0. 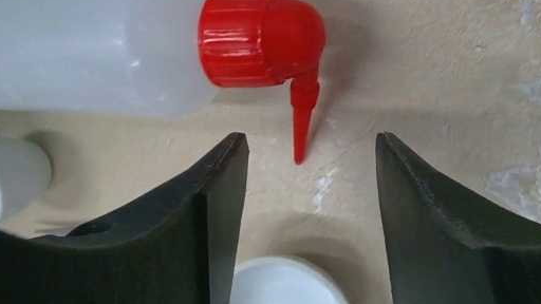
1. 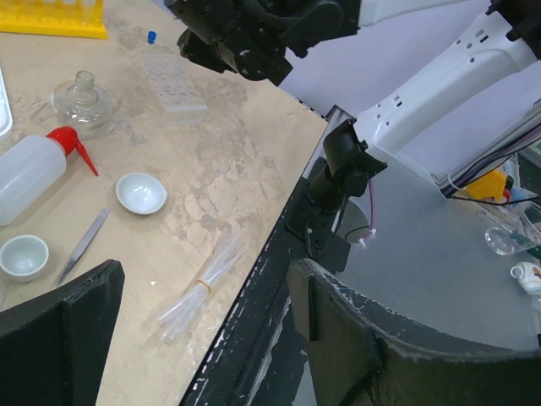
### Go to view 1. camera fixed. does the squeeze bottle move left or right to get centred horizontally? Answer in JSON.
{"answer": "right"}

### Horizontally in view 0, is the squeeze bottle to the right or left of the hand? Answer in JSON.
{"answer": "left"}

